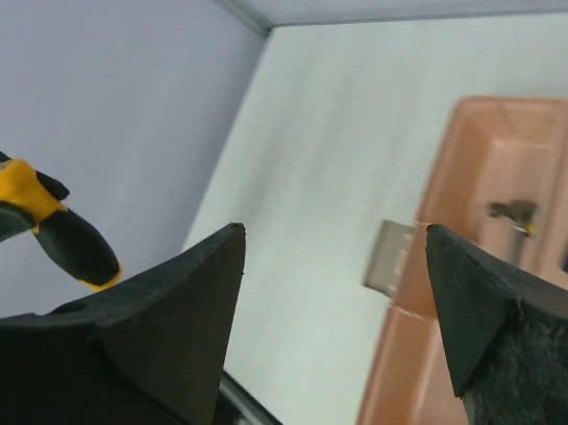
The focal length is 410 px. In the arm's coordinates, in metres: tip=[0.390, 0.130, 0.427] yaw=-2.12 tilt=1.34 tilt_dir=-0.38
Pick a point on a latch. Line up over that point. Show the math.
Latch: at (389, 256)
Where the gripper would land: (555, 316)
Gap right in the picture: about -0.155 m
Gap up in the picture: about 0.071 m
Picture right, in the arm's axes = (cos(yaw), sin(yaw)) = (cos(-2.12), sin(-2.12)) = (-0.522, -0.853)
Picture up, in the arm's axes = (-sin(yaw), cos(yaw)) = (0.853, -0.522)
Move = gap right * picture right + gap up * picture up = -0.155 * (-0.522, -0.853) + 0.071 * (0.853, -0.522) = (0.141, 0.095) m
Target = tip + move = (0.390, 0.130) + (0.141, 0.095) = (0.531, 0.225) m
Distance to move = sqrt(0.141^2 + 0.095^2) = 0.170 m
Lined up already (within 0.02 m)? 0.170 >= 0.02, so no
